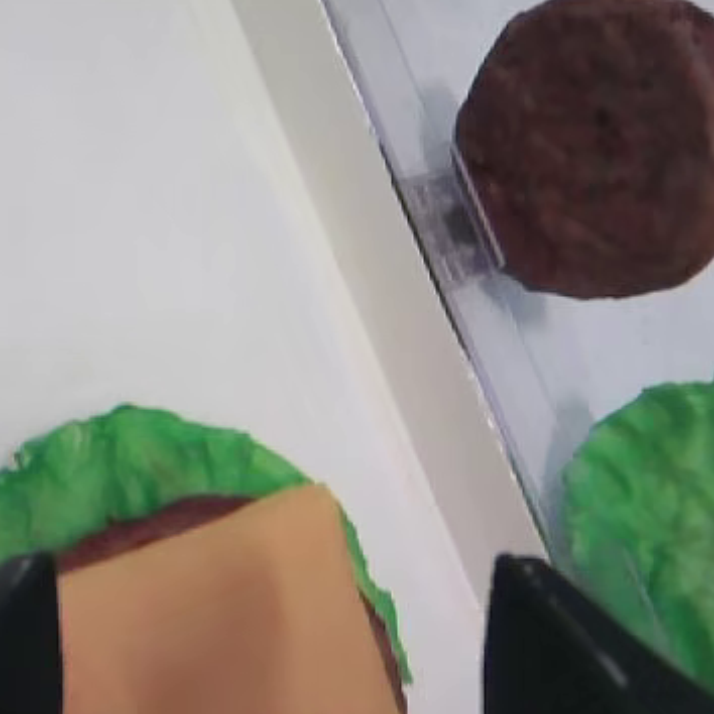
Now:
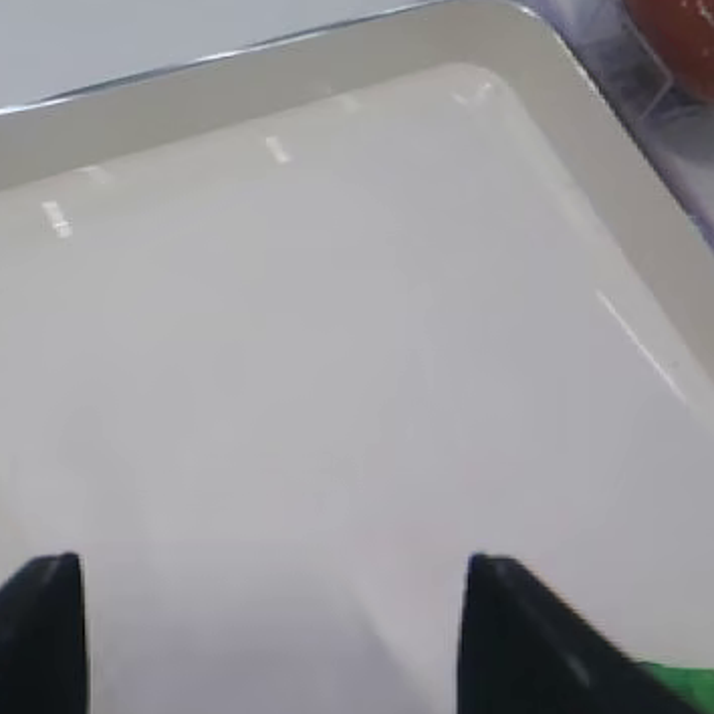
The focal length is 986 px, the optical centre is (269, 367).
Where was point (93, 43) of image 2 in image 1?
out of view
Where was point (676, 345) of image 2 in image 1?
[267, 100]
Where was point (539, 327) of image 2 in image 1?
[122, 39]
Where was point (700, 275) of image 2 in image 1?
[303, 22]
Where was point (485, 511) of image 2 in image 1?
[20, 225]
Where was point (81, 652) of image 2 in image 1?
on the gripper
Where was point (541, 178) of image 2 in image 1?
out of view
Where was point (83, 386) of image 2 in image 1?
out of view
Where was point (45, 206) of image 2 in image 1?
out of view
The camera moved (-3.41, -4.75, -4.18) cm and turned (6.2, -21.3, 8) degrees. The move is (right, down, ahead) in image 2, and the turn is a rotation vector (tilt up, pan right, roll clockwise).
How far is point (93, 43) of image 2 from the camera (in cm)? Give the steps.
In image 1: out of view, so can't triangulate
Estimated depth: about 33.5 cm
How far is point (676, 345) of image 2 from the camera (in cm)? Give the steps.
In image 1: (267, 100)
Lens distortion: small
Corrected for the turn = (267, 100) rotated by (-6.2, 21.3, -8) degrees = (613, 176)
Disparity in y = 176 - 345 = -169 px
Pixels from centre = 176 - 367 = -191 px
Depth = (focal length * move down - pixels from centre * move ahead) / disparity = (986 * (-4.75) - (-191) * (-4.18)) / (-169) = (-4683.5 - 798.38) / (-169) = -5481.88 / (-169) = 32.4 cm
